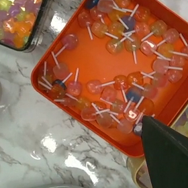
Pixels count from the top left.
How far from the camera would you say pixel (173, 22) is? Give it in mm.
~362 millimeters
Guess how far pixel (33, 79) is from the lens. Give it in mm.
~342 millimeters
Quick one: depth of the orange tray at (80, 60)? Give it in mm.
~388 millimeters
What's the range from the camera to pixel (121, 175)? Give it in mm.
~409 millimeters
